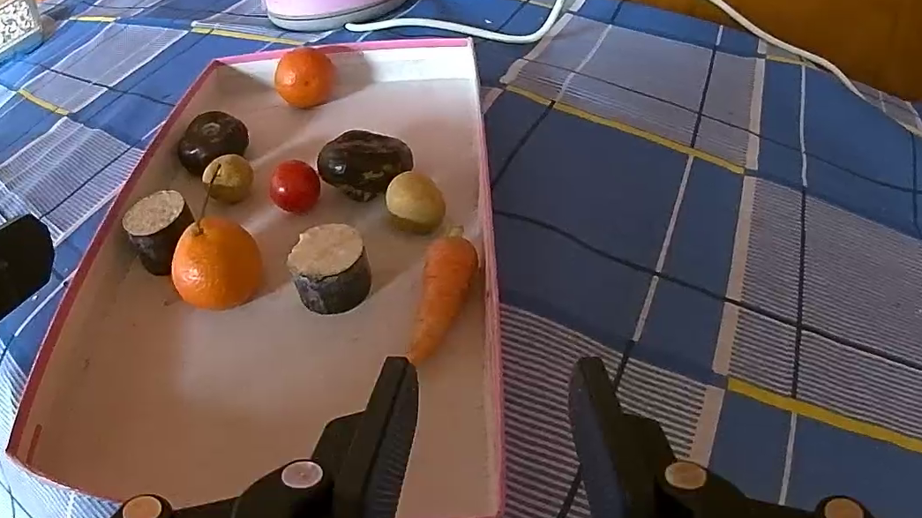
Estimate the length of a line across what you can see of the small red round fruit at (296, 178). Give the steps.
True size ≈ 2.6 cm
Edge pixels: (291, 212), (299, 160)
Apparent size = √((299 − 291)² + (212 − 160)²) = 53 px
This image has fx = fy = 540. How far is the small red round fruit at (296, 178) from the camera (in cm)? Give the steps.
Distance from the camera = focal length × true size / apparent size = 540 × 2.6 / 53 = 26.5 cm
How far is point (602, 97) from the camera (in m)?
0.358
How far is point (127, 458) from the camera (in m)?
0.164
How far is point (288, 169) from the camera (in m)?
0.253
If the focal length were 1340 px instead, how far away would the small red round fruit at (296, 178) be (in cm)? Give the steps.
Distance from the camera = focal length × true size / apparent size = 1340 × 2.6 / 53 = 65.7 cm
